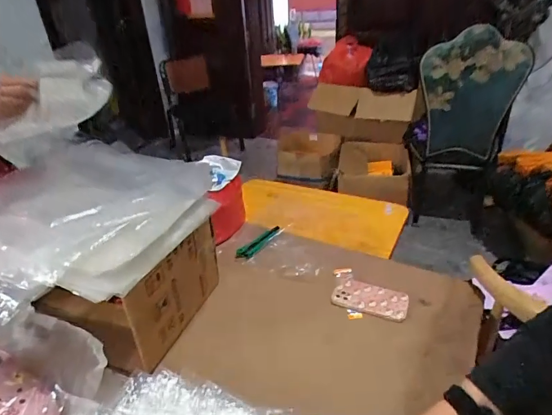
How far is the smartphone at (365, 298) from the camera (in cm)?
86.9
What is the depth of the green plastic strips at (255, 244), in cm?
106.0
